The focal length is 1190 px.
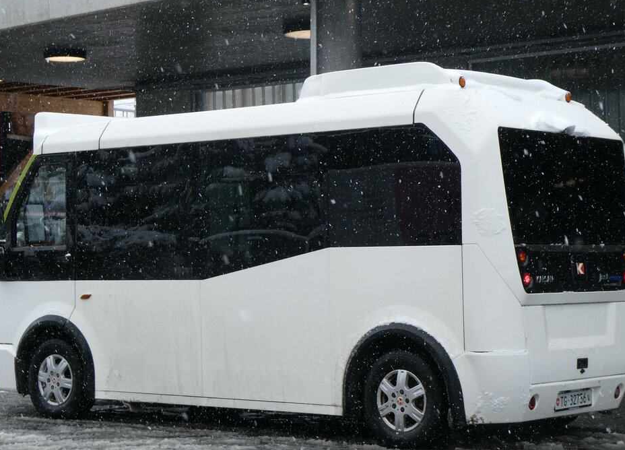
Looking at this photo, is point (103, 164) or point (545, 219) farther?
point (103, 164)

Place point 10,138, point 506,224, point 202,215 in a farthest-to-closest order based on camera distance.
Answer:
point 10,138 > point 202,215 > point 506,224

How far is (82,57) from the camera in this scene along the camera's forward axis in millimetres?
20121

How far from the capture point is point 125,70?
75.8 feet

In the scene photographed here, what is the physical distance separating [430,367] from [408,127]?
1.91m

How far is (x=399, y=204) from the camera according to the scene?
953cm

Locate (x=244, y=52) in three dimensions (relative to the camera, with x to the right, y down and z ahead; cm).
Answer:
(-118, -296, 2056)

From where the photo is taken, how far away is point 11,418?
39.4ft

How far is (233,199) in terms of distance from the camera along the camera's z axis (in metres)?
10.7

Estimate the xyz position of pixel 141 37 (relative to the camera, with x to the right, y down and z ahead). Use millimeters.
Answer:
(-2725, -2982, 18997)

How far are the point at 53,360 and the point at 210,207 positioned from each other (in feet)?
8.14

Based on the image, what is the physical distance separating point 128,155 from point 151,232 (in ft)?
2.68

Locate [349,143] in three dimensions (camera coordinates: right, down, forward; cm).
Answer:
(31, -67, 987)

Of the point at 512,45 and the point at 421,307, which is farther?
the point at 512,45

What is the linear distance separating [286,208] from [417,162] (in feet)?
4.43

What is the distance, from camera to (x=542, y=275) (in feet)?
30.3

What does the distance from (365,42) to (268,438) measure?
10.4 m

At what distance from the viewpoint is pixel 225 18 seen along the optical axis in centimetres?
1728

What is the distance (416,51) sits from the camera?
20178 mm

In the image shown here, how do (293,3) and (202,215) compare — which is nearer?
(202,215)

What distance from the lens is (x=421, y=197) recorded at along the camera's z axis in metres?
9.39

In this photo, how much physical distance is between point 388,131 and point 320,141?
692 mm

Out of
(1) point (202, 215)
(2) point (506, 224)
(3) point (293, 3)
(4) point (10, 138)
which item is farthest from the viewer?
(4) point (10, 138)
